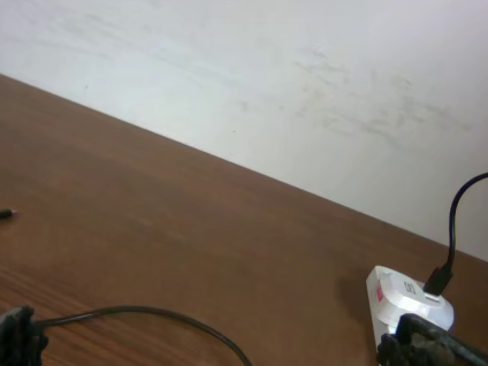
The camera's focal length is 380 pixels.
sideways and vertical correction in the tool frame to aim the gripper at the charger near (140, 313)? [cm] Shift 6.5 cm to the left and 14.9 cm down.
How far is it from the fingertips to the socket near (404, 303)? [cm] Approximately 30.7 cm.
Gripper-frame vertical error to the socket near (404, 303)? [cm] The gripper's vertical error to the socket near (404, 303), expressed in its own frame, is 16.3 cm down.
